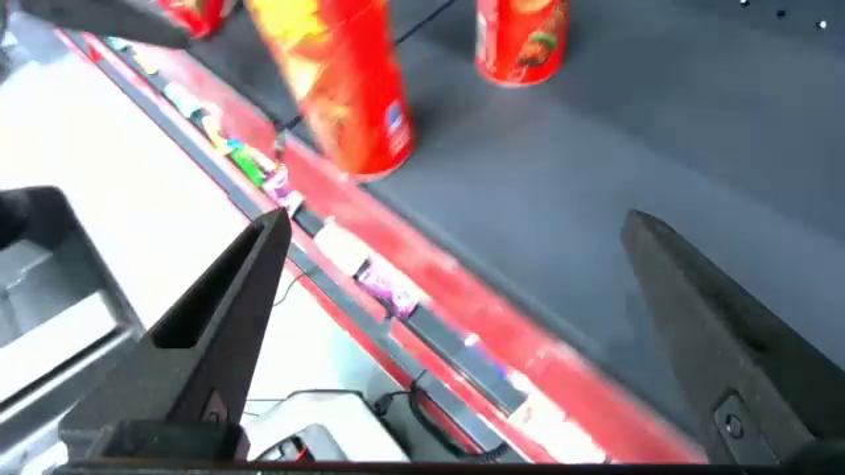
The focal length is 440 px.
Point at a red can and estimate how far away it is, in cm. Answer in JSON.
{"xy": [523, 25], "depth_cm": 28.1}
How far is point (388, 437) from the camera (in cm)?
89.8
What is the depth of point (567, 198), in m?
0.28
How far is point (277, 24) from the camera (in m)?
0.20
